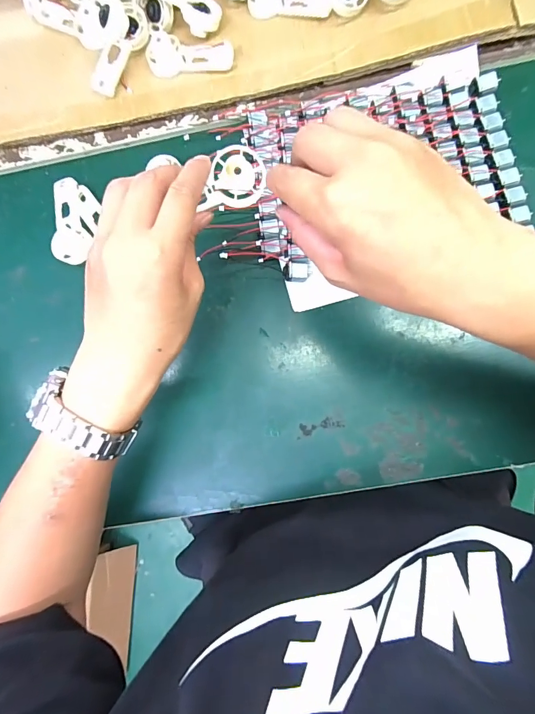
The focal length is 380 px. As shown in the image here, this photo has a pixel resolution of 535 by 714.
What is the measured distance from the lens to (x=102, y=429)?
0.261 m

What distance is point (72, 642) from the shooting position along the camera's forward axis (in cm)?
26.1

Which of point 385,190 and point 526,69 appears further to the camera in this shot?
point 526,69

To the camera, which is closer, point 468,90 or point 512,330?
point 512,330

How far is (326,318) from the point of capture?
0.386 metres

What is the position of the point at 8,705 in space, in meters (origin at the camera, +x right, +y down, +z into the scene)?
(-0.151, 0.203, 0.222)

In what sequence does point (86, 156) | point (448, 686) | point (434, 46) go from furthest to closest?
point (86, 156) > point (434, 46) > point (448, 686)

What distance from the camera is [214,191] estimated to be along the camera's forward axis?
28.0cm

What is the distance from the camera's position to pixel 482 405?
14.11 inches

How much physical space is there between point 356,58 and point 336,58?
21 mm

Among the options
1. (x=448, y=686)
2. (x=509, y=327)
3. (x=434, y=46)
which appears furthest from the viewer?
(x=434, y=46)

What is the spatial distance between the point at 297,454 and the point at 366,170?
0.271m

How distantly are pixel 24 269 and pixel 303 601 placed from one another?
1.375ft

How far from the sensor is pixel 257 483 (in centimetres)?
37.8

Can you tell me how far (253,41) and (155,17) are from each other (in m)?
0.111

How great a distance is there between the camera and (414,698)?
162 mm

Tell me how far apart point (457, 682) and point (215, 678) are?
12.7cm

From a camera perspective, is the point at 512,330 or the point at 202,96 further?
the point at 202,96

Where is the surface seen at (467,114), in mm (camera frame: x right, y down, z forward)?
(198, -240, 377)

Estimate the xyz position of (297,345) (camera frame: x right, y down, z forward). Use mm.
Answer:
(30, -11, 386)

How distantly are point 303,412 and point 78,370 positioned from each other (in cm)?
20.8

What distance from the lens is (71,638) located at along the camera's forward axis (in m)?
0.264

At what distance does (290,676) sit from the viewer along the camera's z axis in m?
0.200
